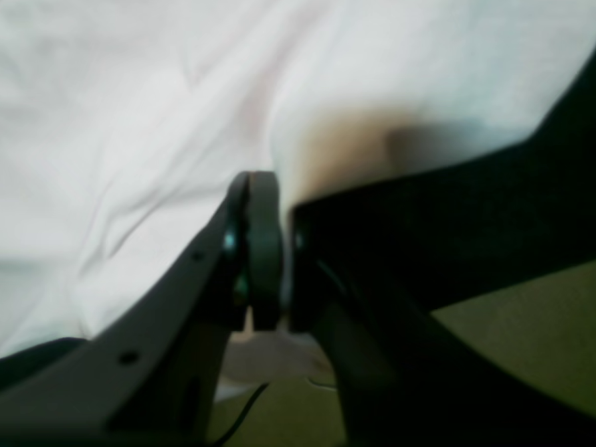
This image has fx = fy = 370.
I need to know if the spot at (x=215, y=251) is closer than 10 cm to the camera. Yes
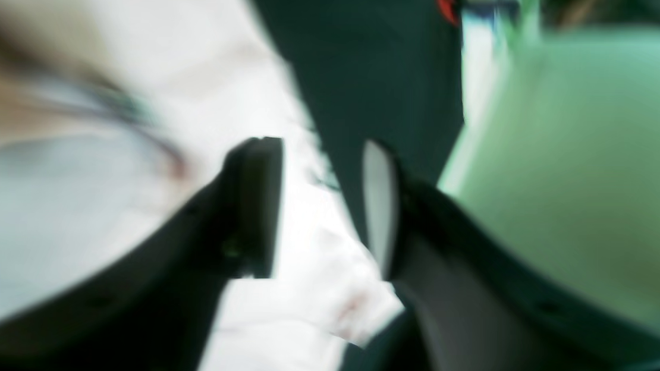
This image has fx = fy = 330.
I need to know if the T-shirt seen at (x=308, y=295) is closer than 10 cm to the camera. No
